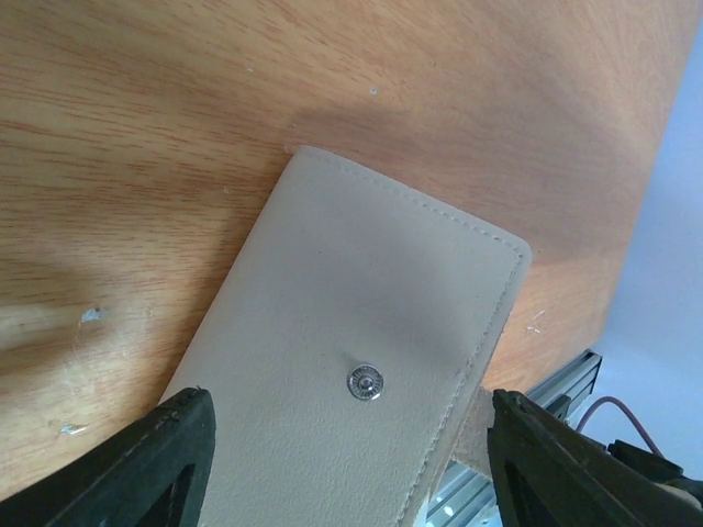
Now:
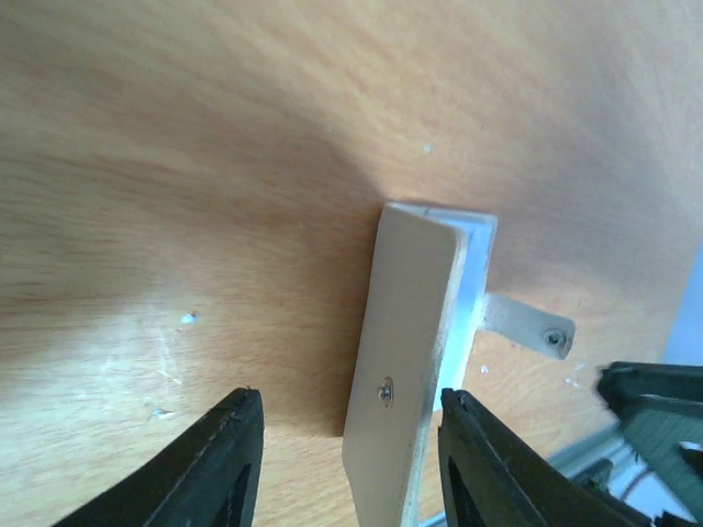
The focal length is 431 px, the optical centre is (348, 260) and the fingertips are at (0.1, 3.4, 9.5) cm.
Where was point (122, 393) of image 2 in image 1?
[14, 415]
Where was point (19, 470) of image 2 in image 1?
out of view
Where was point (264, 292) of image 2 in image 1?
[189, 273]
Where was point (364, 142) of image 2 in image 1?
[295, 83]
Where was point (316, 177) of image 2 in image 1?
[238, 128]
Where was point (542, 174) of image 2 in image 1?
[501, 116]
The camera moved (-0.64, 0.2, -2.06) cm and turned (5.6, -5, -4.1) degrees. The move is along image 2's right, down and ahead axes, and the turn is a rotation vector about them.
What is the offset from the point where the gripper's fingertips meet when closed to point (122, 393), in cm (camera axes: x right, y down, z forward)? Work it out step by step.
Match in image 1: (14, 415)
Lens distortion: small
Corrected for the turn = (14, 415) rotated by (-5.6, 5, 4.1) degrees = (49, 430)
Shift in x = 49 − 122 = -73 px
Pixels from centre = 49 − 348 = -299 px
Depth = (focal length × move right − pixels from centre × move ahead) / shift = (431 × (-0.64) − (-299) × (-2.06)) / (-73) = (-275.84 − 615.94) / (-73) = -891.78 / (-73) = 12.2 cm
Right of the camera = (x − centre x) × depth / focal length = (122 − 348) × 12.2 / 431 = -6.4 cm
Down from the camera = (y − centre y) × depth / focal length = (393 − 260) × 12.2 / 431 = 3.8 cm
Offset = (right, down, depth) − fingertips = (-6.4, 3.8, 12.2) − (0.1, 3.4, 9.5) = (-6.5, 0.4, 2.7) cm
If I closed now, would that point be between the fingertips? no
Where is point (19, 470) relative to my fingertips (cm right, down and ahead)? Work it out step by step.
Match in image 1: out of view, so can't triangulate
Depth ≈ 10.6 cm
Right of the camera = (x − centre x) × depth / focal length = (19 − 348) × 10.6 / 431 = -8.1 cm
Down from the camera = (y − centre y) × depth / focal length = (470 − 260) × 10.6 / 431 = 5.2 cm
Offset = (right, down, depth) − fingertips = (-8.1, 5.2, 10.6) − (0.1, 3.4, 9.5) = (-8.2, 1.8, 1.1) cm
If I closed now, would that point be between the fingertips? no
